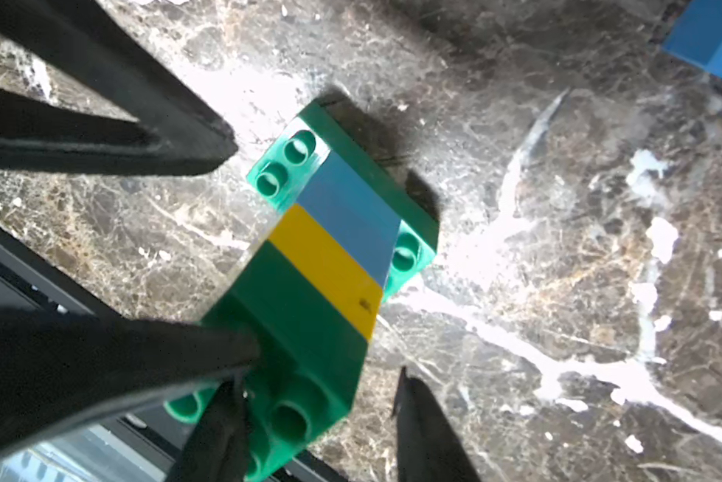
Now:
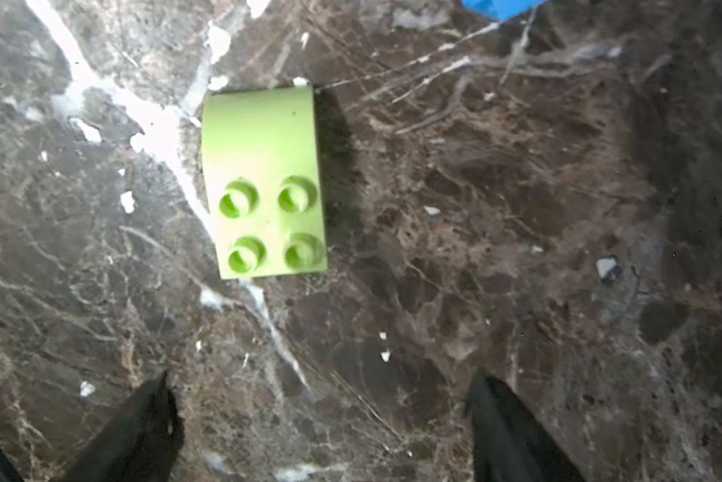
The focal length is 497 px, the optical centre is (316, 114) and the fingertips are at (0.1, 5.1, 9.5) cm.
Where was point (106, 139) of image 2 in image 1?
[592, 404]
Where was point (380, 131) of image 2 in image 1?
out of view
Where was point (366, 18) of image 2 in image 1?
out of view
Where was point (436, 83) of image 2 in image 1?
out of view
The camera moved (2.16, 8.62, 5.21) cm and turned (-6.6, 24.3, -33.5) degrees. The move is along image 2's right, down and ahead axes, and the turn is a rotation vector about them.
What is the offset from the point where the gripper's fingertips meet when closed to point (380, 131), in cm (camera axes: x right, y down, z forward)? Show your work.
Same point in image 1: out of view, so can't triangulate
Depth ≈ 15.3 cm
Right of the camera = (x - centre x) × depth / focal length = (380 - 316) × 15.3 / 497 = 2.0 cm
Down from the camera = (y - centre y) × depth / focal length = (131 - 114) × 15.3 / 497 = 0.5 cm
Offset = (right, down, depth) - fingertips = (2.0, 0.5, 15.3) - (0.1, 5.1, 9.5) = (1.9, -4.6, 5.8) cm
If I closed now, would that point be between the fingertips? no
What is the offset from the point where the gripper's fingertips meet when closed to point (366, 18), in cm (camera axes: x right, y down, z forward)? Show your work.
Same point in image 1: out of view, so can't triangulate
Depth ≈ 14.4 cm
Right of the camera ≈ 1.4 cm
Down from the camera ≈ -2.6 cm
Offset = (right, down, depth) - fingertips = (1.4, -2.6, 14.4) - (0.1, 5.1, 9.5) = (1.3, -7.7, 4.9) cm
If I closed now, would that point be between the fingertips? no
